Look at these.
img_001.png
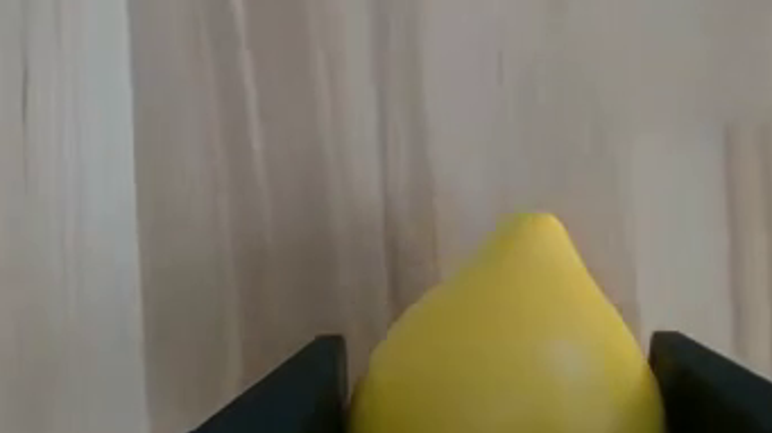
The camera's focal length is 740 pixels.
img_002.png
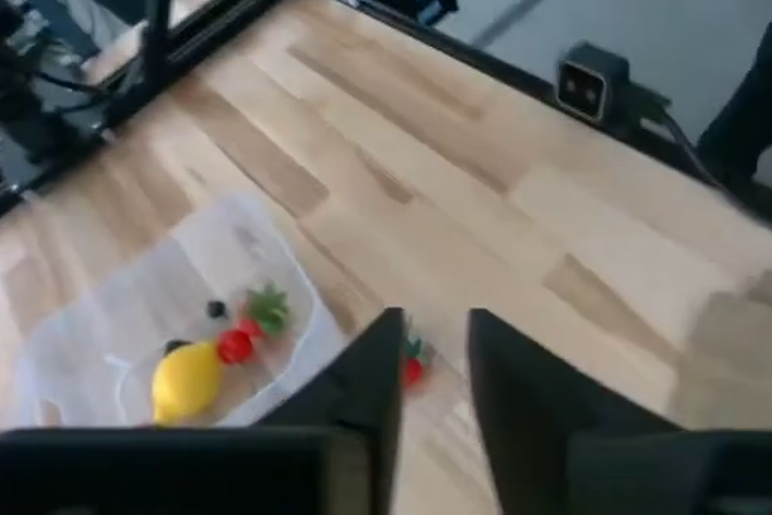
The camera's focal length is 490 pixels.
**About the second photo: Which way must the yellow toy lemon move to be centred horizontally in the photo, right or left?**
right

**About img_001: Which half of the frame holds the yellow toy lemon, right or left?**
right

